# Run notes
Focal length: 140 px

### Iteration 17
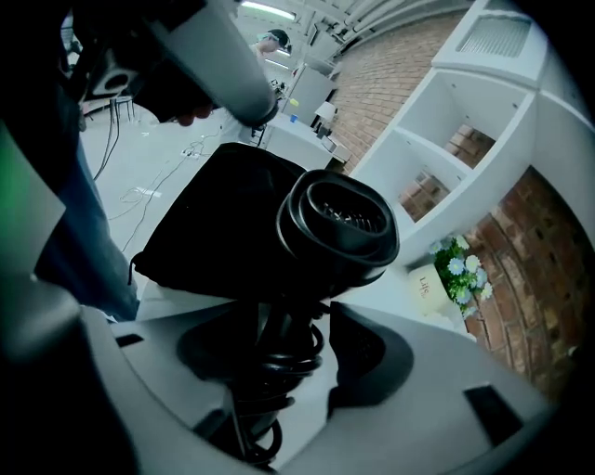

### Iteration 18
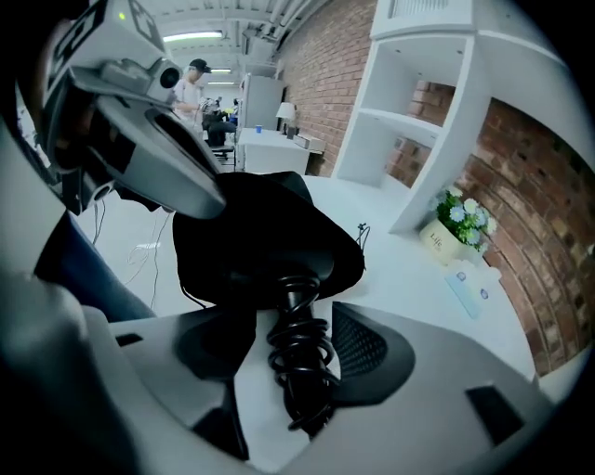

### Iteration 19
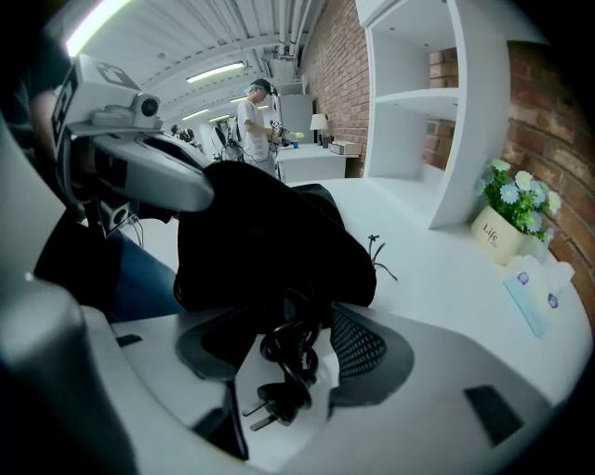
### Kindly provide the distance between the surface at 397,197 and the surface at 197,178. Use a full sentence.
As the crow flies, the surface at 397,197 to the surface at 197,178 is 16.0 inches.

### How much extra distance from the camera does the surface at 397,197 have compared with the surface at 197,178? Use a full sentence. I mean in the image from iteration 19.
Along the optical axis, the surface at 397,197 is offset behind the surface at 197,178 by 9.5 inches.

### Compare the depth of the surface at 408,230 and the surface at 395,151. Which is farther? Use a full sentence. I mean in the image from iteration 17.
Depth comparison of the surface at 408,230 and the surface at 395,151: the farther is the surface at 395,151.

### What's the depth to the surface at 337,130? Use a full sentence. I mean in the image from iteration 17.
The camera is separated from the surface at 337,130 by 49.3 inches.

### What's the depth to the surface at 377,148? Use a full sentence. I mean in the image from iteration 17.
The distance between the camera and the surface at 377,148 comes out to 13.5 inches.

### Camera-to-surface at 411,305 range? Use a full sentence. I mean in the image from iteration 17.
Relative to the camera, the surface at 411,305 sits at a depth of 9.7 inches.

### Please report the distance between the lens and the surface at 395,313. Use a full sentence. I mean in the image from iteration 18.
From where the picture was taken, the surface at 395,313 is about 6.9 inches away.

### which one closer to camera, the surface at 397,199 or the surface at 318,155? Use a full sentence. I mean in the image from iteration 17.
Of the two, the surface at 397,199 and the surface at 318,155, the one nearest the camera is the surface at 397,199.

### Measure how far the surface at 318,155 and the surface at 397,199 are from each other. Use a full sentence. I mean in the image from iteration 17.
As the crow flies, the surface at 318,155 to the surface at 397,199 is 26.2 inches.

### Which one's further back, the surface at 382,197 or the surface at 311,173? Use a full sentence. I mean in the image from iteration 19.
Comparing the surface at 382,197 with the surface at 311,173, the object at greater depth is the surface at 311,173.

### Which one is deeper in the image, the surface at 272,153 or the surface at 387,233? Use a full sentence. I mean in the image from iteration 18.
Between the surface at 387,233 and the surface at 272,153, the object deeper in the scene is the surface at 272,153.

